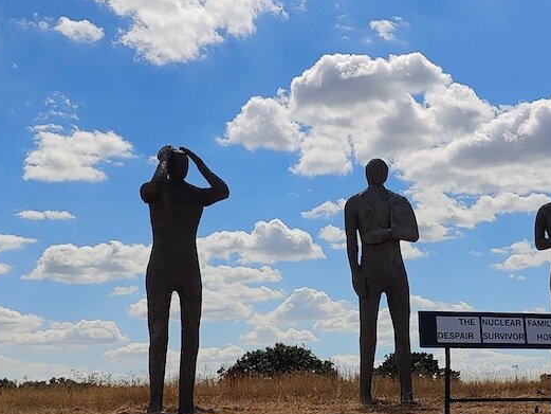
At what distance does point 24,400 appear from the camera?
1600cm

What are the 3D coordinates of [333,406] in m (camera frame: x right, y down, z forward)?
(0.89, 3.03, 14.05)

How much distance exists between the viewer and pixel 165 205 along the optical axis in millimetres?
12964

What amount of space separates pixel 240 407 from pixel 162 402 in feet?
5.11

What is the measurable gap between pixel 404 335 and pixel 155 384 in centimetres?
382

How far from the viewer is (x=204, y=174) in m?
13.0

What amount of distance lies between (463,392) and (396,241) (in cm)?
373

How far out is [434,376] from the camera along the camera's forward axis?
2041 cm

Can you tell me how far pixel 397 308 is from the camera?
46.4 feet

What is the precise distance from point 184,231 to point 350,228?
268 centimetres

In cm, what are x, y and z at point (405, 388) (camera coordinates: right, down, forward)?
(199, 276, 1399)

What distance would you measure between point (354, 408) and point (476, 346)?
2.41m

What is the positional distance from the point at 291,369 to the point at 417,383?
16.3 feet

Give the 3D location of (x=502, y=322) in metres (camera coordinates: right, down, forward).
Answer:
(3.02, 1.53, 12.11)

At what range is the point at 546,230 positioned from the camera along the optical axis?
1420 cm

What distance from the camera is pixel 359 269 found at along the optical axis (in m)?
14.2

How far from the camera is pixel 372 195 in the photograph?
1430 centimetres

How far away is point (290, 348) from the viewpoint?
23951mm
